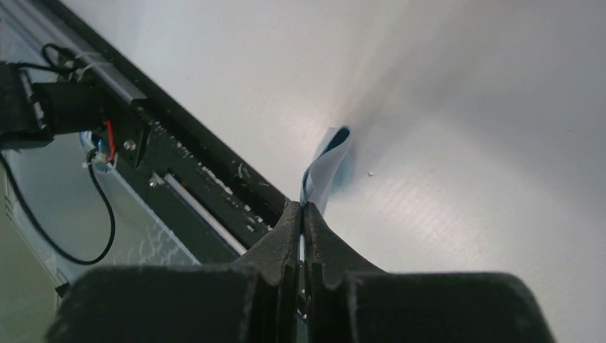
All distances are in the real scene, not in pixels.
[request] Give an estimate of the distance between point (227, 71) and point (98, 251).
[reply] It comes to 44.0 cm.
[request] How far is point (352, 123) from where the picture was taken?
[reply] Roughly 23.5 cm.
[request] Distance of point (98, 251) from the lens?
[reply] 52.6 cm.
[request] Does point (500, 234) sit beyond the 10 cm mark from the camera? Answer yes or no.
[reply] Yes
